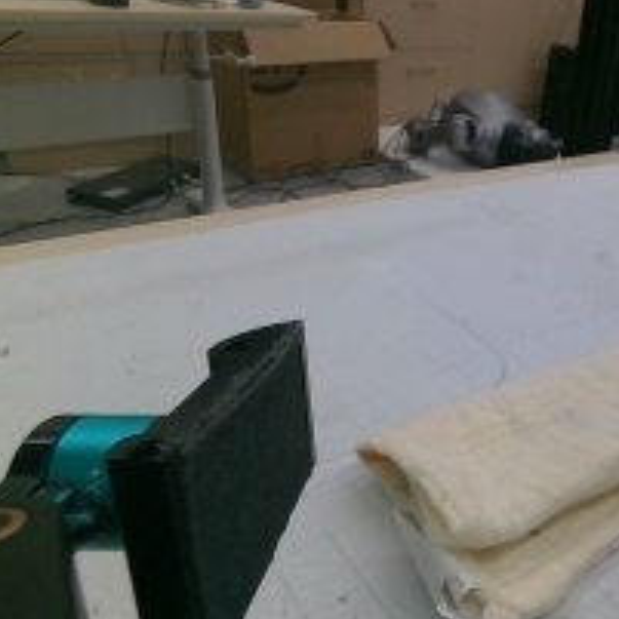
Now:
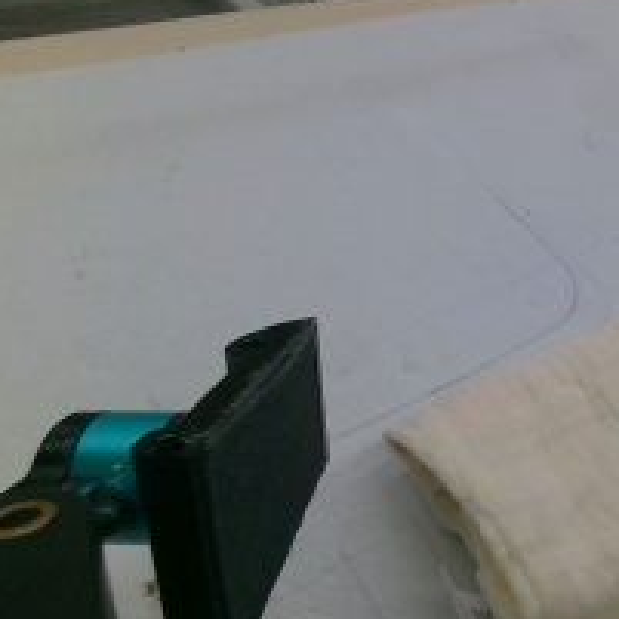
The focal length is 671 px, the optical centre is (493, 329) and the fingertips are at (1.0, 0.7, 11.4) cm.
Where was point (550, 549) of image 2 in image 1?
[473, 498]
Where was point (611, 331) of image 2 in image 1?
[525, 381]
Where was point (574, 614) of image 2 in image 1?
[489, 533]
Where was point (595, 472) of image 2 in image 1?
[510, 463]
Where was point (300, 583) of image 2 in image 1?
[292, 549]
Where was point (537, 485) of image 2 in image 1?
[466, 467]
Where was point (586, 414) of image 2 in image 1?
[504, 430]
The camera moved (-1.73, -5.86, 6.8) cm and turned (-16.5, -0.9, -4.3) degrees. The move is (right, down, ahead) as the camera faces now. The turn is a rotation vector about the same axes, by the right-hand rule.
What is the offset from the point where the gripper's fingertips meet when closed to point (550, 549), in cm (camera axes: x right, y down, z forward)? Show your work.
In image 1: (473, 498)
Lens distortion: small
Corrected for the turn = (473, 498) rotated by (16.5, 0.9, 4.3) degrees = (479, 300)
Parallax in y = 300 - 549 = -249 px
Pixels from centre = 300 - 329 = -29 px
Depth = (focal length * move down - pixels from centre * move ahead) / parallax = (671 * (-5.86) - (-29) * 6.8) / (-249) = (-3932.06 - (-197.2)) / (-249) = -3734.86 / (-249) = 15.0 cm
Right of the camera = (x - centre x) * depth / focal length = (550 - 493) * 15.0 / 671 = 1.3 cm
Down from the camera = (y - centre y) * depth / focal length = (549 - 329) * 15.0 / 671 = 4.9 cm
Offset = (right, down, depth) - fingertips = (1.3, 4.9, 15.0) - (1.0, 0.7, 11.4) = (0.3, 4.2, 3.6) cm
Between the fingers? no
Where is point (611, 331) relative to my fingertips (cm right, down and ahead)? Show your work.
In image 1: (525, 381)
Lens distortion: small
Corrected for the turn = (525, 381) rotated by (16.5, 0.9, 4.3) degrees = (540, 188)
Parallax in y = 188 - 331 = -143 px
Pixels from centre = 188 - 329 = -141 px
Depth = (focal length * move down - pixels from centre * move ahead) / parallax = (671 * (-5.86) - (-141) * 6.8) / (-143) = (-3932.06 - (-958.8)) / (-143) = -2973.26 / (-143) = 20.8 cm
Right of the camera = (x - centre x) * depth / focal length = (611 - 493) * 20.8 / 671 = 3.7 cm
Down from the camera = (y - centre y) * depth / focal length = (331 - 329) * 20.8 / 671 = 0.1 cm
Offset = (right, down, depth) - fingertips = (3.7, 0.1, 20.8) - (1.0, 0.7, 11.4) = (2.7, -0.6, 9.4) cm
Between the fingers? no
